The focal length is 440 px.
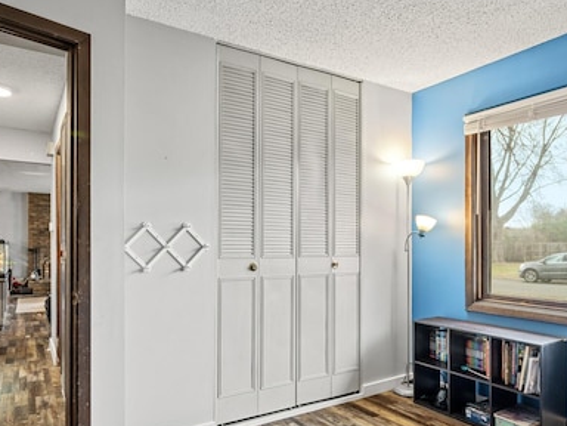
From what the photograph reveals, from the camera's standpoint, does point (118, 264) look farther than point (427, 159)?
No

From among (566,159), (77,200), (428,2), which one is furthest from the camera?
(566,159)

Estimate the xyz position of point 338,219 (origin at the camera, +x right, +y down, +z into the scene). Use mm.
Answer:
(444, 60, 3539)

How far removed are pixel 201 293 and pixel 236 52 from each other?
1645mm

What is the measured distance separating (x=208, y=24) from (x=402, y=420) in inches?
116

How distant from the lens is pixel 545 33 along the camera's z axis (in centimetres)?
290

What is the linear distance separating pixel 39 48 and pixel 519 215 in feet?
11.9

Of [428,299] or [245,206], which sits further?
[428,299]

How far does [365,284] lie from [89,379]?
2241mm

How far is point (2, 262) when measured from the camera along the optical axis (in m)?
6.44

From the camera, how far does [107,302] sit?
85.6 inches

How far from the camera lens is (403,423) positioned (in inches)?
118

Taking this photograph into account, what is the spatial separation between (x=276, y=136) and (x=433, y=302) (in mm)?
1907

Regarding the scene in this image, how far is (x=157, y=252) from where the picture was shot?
268cm

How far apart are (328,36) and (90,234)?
1921mm

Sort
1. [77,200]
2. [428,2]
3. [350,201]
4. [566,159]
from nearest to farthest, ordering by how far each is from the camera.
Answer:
[77,200]
[428,2]
[566,159]
[350,201]

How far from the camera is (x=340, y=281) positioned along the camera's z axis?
11.5 ft

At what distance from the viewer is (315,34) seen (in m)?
2.92

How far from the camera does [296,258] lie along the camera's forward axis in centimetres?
329

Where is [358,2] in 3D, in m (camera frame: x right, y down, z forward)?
(0.42, -1.17, 2.54)

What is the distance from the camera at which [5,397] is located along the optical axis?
11.6 feet

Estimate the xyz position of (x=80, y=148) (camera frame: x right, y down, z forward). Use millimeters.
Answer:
(-967, -301, 2132)

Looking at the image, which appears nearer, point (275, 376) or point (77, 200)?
point (77, 200)
